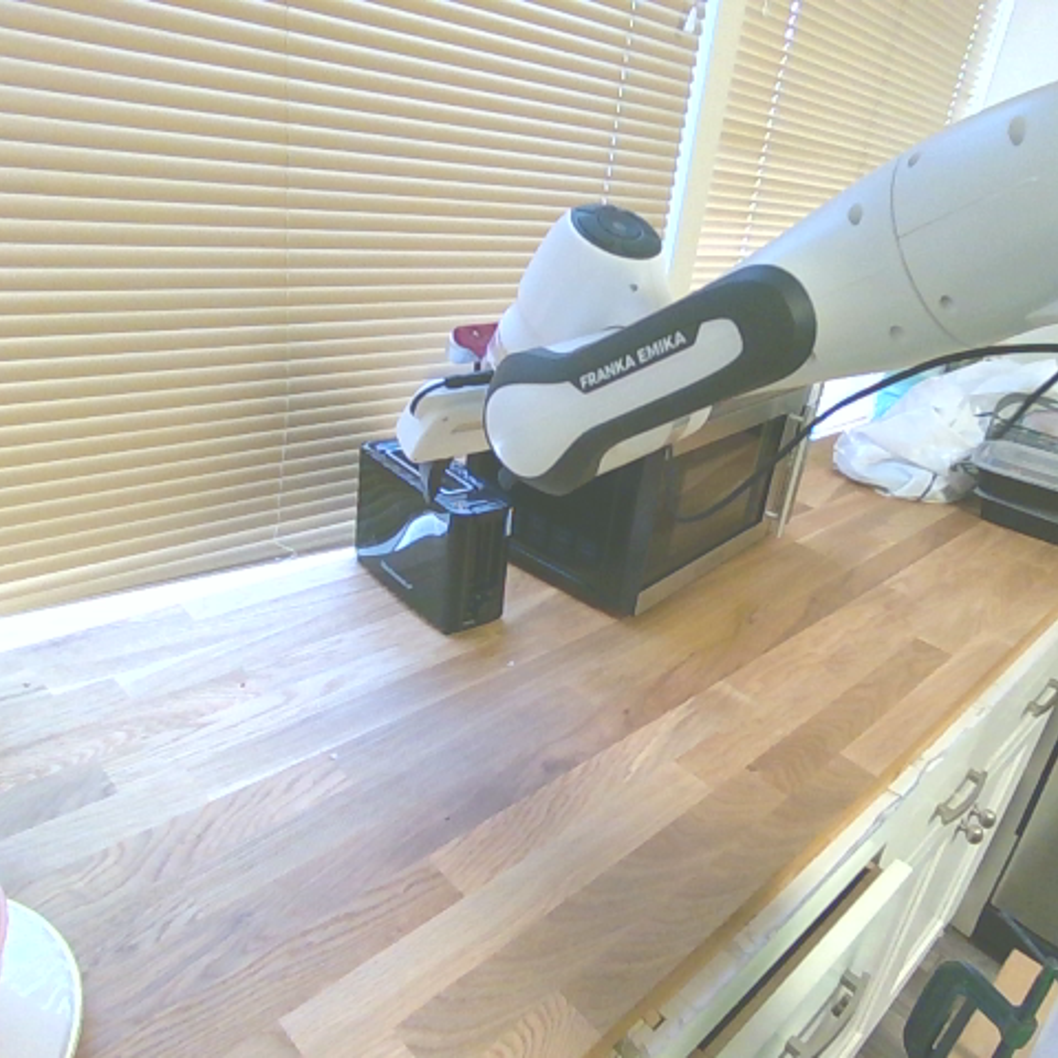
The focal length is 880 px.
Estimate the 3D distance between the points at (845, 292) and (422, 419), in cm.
37.6
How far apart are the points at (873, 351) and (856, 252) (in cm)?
5.2
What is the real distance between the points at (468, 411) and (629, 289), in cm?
17.7
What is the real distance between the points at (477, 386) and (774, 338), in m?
0.322
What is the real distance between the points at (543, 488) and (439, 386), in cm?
15.5
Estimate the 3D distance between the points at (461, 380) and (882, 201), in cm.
36.5
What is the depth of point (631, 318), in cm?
61.6
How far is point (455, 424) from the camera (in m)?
0.716
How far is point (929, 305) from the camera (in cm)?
42.8
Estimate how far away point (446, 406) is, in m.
0.695
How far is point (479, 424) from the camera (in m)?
0.741
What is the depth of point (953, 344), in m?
0.448
